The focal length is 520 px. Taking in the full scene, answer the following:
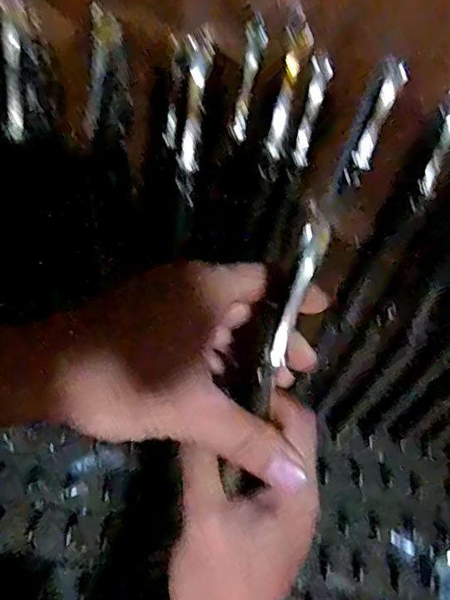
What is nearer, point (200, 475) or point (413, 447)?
point (200, 475)

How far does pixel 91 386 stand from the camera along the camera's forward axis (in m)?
0.219

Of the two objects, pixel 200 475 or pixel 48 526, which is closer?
pixel 200 475

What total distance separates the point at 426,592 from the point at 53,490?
485mm

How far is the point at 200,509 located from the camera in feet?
0.880

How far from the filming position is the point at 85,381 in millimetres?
220

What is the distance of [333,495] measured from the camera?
695 mm

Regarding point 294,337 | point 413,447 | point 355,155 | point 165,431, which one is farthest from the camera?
point 413,447

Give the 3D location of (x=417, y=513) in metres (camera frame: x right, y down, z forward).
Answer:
(0.255, 0.282, 0.684)

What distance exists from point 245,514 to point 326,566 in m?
0.471

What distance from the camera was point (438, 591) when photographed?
0.647 meters

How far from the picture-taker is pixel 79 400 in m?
0.215

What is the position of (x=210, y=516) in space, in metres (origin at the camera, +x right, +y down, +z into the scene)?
(-0.007, 0.111, 0.267)

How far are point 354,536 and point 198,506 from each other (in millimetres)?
492

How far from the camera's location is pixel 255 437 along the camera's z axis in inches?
8.87

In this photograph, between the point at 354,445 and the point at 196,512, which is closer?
the point at 196,512

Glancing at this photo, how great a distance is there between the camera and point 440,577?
0.654 m

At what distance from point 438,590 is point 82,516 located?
0.455 metres

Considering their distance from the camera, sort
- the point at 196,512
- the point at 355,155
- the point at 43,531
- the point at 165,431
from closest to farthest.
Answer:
1. the point at 165,431
2. the point at 196,512
3. the point at 355,155
4. the point at 43,531

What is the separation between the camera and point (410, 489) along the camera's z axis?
0.694 meters

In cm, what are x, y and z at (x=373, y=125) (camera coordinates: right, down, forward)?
(9.3, -10.8, 32.3)

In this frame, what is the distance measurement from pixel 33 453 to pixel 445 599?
549 millimetres
